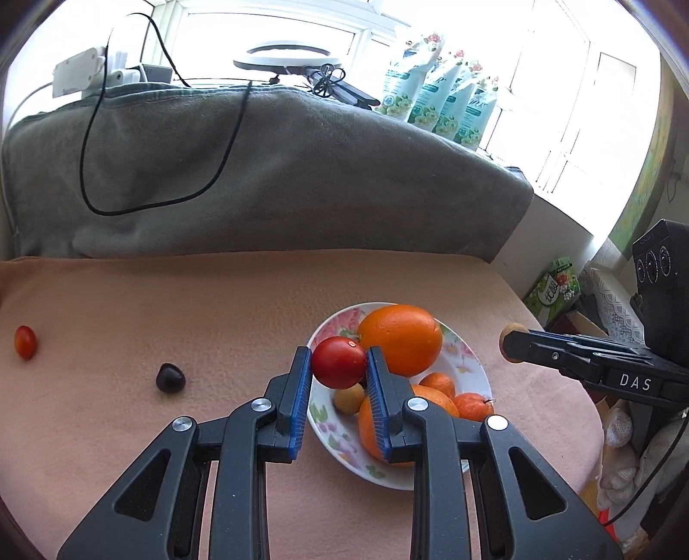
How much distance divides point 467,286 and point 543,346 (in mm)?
274

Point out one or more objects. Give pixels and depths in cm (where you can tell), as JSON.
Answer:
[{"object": "grey blanket", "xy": [280, 172], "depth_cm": 23.1}, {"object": "black cable", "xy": [83, 190]}, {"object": "peach cloth", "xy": [172, 301], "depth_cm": 22.8}, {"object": "dark cherry", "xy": [171, 377], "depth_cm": 16.4}, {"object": "small red tomato", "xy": [25, 341]}, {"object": "flowered plate", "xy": [467, 357], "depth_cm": 24.2}]

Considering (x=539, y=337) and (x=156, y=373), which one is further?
(x=156, y=373)

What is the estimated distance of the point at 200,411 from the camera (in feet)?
0.546

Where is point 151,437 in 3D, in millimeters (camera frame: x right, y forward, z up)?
(-139, 135, -112)

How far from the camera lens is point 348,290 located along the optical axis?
12.08 inches

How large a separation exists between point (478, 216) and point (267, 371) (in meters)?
0.382

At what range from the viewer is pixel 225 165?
0.214m

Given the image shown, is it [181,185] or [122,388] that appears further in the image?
[181,185]

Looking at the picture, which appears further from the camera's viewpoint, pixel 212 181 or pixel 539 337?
pixel 212 181

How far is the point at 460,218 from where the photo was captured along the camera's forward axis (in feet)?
1.223

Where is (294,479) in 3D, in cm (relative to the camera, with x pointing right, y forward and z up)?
(-3.2, 14.8, -13.5)

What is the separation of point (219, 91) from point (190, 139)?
0.056 metres

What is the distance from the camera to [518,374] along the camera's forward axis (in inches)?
10.70

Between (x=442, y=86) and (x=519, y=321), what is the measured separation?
0.449 m

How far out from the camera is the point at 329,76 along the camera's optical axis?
0.278 meters

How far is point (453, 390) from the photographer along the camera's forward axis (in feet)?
0.666

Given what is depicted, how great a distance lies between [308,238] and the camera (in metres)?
0.302
